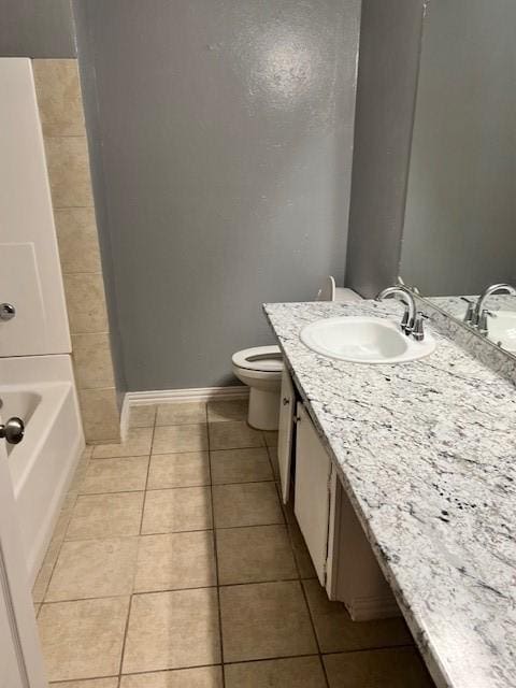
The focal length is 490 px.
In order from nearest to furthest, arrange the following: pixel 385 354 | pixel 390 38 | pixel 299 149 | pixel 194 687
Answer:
1. pixel 194 687
2. pixel 385 354
3. pixel 390 38
4. pixel 299 149

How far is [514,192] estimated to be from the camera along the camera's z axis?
1.36 m

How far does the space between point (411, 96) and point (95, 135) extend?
1.49 metres

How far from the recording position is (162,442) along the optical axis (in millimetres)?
2711

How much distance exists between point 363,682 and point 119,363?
2.01 meters

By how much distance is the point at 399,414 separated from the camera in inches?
48.8

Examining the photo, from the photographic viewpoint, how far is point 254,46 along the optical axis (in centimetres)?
253

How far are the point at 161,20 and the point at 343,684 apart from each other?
113 inches

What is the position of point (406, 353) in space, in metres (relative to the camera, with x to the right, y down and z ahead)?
(0.48, 0.03, 1.60)

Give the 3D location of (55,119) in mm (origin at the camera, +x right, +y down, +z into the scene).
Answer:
(-874, -967, 2133)

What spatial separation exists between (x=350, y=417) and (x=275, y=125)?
1997 mm

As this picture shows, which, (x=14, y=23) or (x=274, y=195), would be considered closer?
(x=14, y=23)

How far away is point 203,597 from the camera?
1.71 metres

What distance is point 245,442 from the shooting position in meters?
2.70

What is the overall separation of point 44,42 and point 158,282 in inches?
48.8

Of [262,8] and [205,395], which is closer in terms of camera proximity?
[262,8]

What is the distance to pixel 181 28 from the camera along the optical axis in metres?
2.47

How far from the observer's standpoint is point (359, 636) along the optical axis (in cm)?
156

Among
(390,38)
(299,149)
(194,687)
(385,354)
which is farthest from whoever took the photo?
(299,149)

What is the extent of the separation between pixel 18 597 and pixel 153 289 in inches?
78.4

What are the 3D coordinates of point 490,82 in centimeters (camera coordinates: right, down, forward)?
(69, -77, 146)

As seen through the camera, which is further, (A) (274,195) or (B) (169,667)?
(A) (274,195)

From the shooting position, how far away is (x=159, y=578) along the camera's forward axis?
5.88ft
